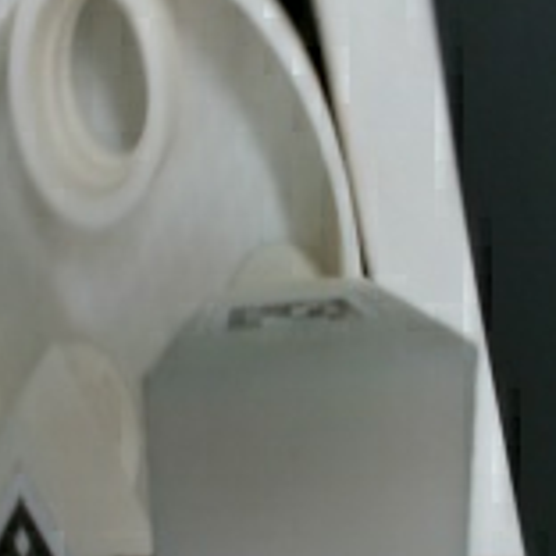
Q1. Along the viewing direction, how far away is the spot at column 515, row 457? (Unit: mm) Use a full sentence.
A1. Looking through the camera, the spot at column 515, row 457 is about 168 mm away.

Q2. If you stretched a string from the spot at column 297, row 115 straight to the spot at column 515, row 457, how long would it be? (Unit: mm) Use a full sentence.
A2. A straight line from the spot at column 297, row 115 to the spot at column 515, row 457 would be 89 mm long.

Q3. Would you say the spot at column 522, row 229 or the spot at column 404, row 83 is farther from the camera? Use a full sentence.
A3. Between the spot at column 522, row 229 and the spot at column 404, row 83, the more distant from the lens is the spot at column 522, row 229.

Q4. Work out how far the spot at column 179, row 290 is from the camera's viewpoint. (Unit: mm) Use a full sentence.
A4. Judging by eye, the spot at column 179, row 290 is 148 mm from the camera.

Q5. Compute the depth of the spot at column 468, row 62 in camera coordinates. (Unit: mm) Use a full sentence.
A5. The camera sees the spot at column 468, row 62 at a depth of 147 mm.

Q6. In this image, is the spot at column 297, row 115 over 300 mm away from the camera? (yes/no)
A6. no

